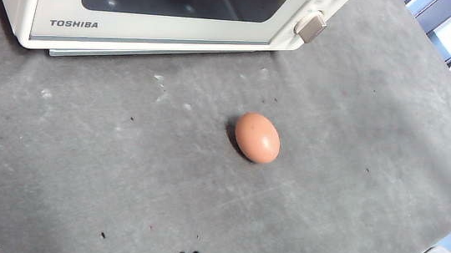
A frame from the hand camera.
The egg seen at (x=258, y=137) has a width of 5.1 centimeters.
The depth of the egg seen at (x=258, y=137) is 41.0 centimeters.
